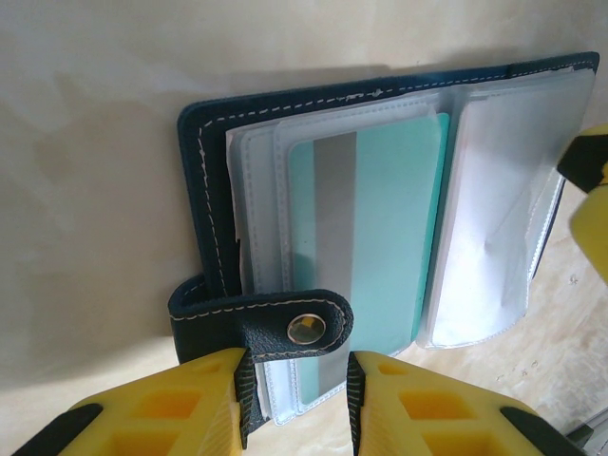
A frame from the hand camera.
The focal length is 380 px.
The teal card at column 389, row 218 vs the card holder at column 201, row 190: is the first one farther from the camera? Reply YES or NO. Answer: YES.
Which is nearer to the camera, would you say: point column 319, row 104 or point column 522, row 91? Answer: Point column 319, row 104.
Along the viewing direction, how far away is point column 42, row 307? No need to be exact. Answer: About 0.08 m.
